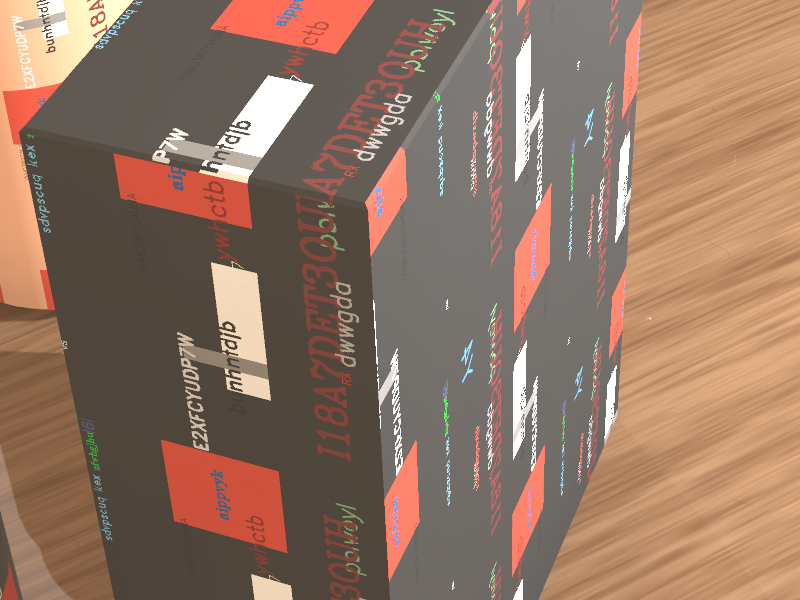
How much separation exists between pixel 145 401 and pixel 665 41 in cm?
38.3

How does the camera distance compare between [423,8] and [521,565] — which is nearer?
[423,8]

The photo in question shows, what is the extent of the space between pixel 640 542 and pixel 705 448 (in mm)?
40

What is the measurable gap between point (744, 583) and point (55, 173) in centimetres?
25.5

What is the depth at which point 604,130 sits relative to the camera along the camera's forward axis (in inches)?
17.90

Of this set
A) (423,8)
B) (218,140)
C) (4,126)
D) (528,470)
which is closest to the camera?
(218,140)

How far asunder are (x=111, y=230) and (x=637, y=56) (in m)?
0.183

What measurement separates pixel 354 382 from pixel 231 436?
0.111 feet

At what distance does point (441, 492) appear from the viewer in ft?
1.271

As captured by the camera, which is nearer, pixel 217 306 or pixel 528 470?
pixel 217 306

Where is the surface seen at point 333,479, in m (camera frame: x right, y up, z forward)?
(-0.012, -0.033, 0.352)

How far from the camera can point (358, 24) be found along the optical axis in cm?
34.2

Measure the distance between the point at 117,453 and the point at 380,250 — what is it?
0.277 feet

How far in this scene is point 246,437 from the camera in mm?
353

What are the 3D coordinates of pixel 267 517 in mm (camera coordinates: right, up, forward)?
(-25, -41, 366)

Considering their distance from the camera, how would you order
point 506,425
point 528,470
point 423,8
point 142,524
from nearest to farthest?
point 423,8 → point 142,524 → point 506,425 → point 528,470

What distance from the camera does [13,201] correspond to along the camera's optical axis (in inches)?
22.14

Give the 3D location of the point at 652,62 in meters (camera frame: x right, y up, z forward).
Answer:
(0.089, 0.084, 0.686)

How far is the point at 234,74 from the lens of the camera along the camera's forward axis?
0.332 metres

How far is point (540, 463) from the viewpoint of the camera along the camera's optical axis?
47.1cm

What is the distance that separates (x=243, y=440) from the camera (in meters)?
0.354

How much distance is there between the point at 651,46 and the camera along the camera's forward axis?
694mm

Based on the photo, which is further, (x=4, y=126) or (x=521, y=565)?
(x=4, y=126)
